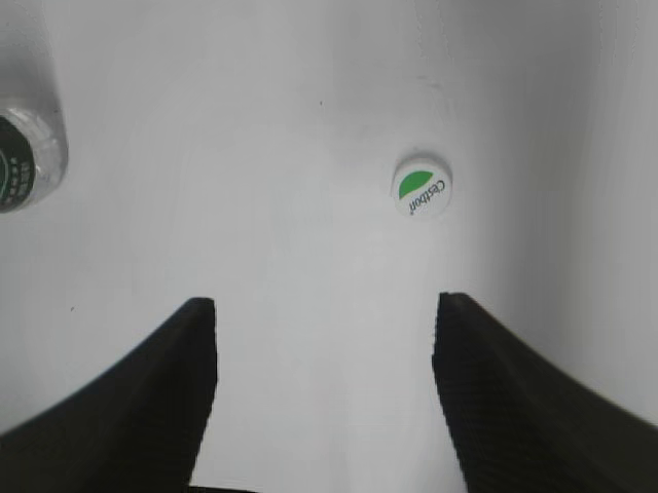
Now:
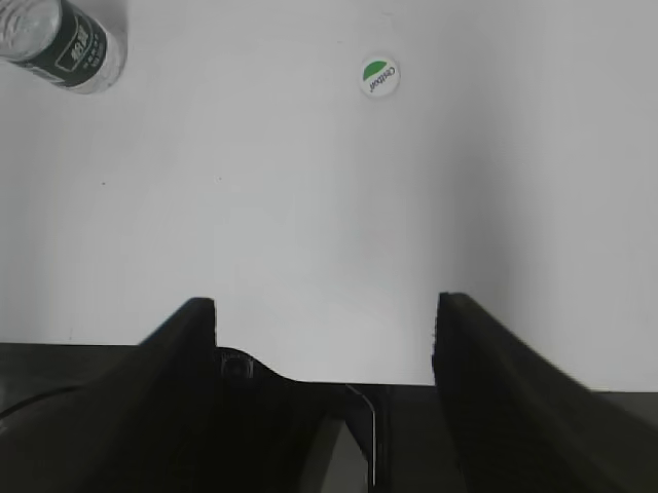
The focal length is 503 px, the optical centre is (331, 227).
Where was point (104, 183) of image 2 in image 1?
[71, 308]
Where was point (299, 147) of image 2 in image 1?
[312, 278]
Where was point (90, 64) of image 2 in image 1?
[15, 195]
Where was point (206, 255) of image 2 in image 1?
hidden
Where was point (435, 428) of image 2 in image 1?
out of view
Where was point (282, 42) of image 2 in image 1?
[279, 134]
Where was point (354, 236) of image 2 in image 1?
[387, 391]
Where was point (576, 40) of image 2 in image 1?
out of view
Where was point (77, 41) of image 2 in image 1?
out of view
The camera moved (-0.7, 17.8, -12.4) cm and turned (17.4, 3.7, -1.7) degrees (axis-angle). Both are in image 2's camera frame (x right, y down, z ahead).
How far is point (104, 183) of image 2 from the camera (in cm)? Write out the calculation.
Match in image 1: (71, 308)
Lens distortion: small
Corrected for the turn = (71, 308) rotated by (-17.4, -3.7, 1.7) degrees = (-7, 475)
Disparity in y = 475 - 183 = 292 px
Pixels from centre = 475 - 227 = 248 px
Depth = (focal length · move down - pixels from centre · move ahead) / disparity = (503 · 17.8 - 248 · (-12.4)) / 292 = (8953.4 - (-3075.2)) / 292 = 12028.6 / 292 = 41.2 cm
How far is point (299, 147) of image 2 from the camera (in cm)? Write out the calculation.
Match in image 1: (312, 278)
Lens distortion: small
Corrected for the turn = (312, 278) rotated by (-17.4, -3.7, 1.7) degrees = (272, 442)
Disparity in y = 442 - 147 = 295 px
Pixels from centre = 442 - 227 = 215 px
Depth = (focal length · move down - pixels from centre · move ahead) / disparity = (503 · 17.8 - 215 · (-12.4)) / 295 = (8953.4 - (-2666)) / 295 = 11619.4 / 295 = 39.4 cm
